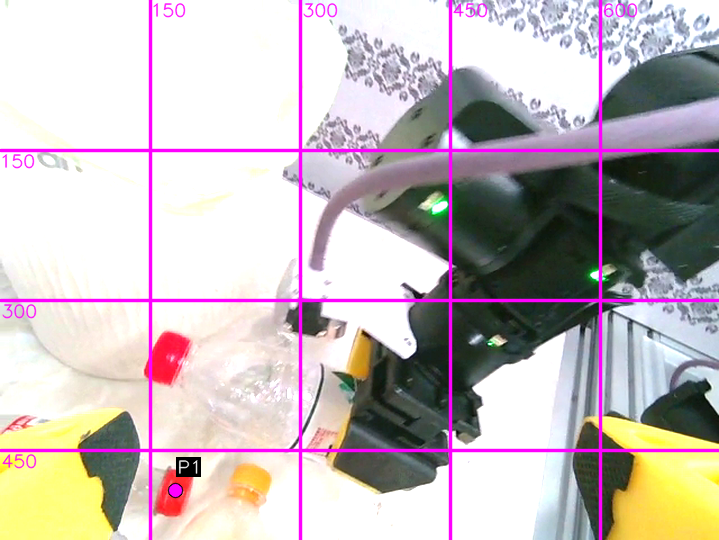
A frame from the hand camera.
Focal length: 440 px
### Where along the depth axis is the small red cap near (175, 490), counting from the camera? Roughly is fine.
I'd estimate 31 centimeters.

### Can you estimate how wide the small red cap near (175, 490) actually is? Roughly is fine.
It measures about 2 centimeters.

